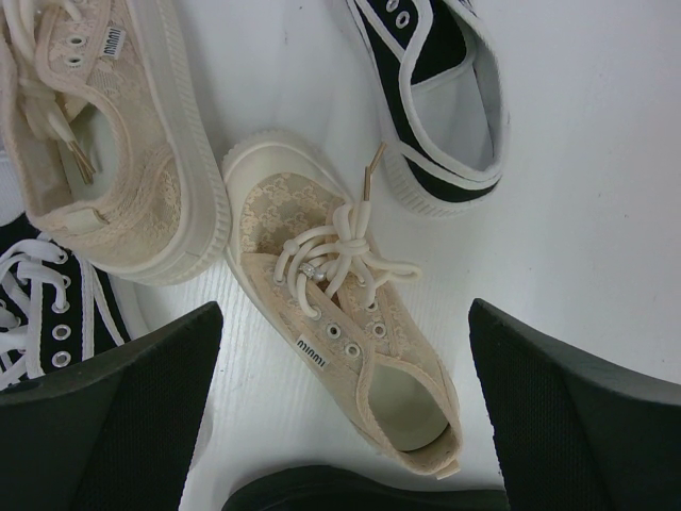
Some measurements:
Query: Confirm or deny: the beige shoe seen at (322, 287) is wider than 4 centimetres.
Result: Yes.
Query: What's the as-the-crow-flies distance from the beige shoe seen at (322, 287) to the black-and-white shoe seen at (443, 114) in centimeters?
Result: 15.0 centimetres.
Query: Estimate how far from the lens the beige shoe seen at (322, 287) is. (Unit: centimeters)
Result: 25.7 centimetres.
Query: What is the longest dimension of the beige shoe seen at (322, 287) in centimeters?
Result: 22.1 centimetres.
